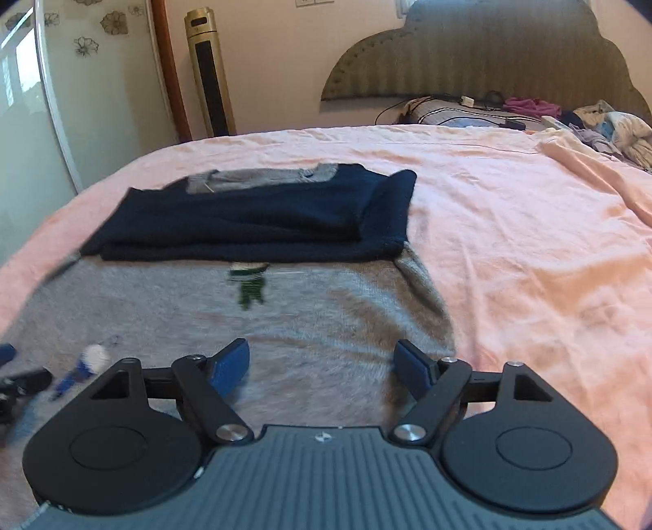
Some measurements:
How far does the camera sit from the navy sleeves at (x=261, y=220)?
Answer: approx. 27.6 cm
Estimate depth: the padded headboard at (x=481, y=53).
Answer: approx. 94.0 cm
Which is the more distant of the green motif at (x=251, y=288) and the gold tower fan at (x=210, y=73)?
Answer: the gold tower fan
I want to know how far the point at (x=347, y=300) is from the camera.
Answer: approx. 19.5 cm
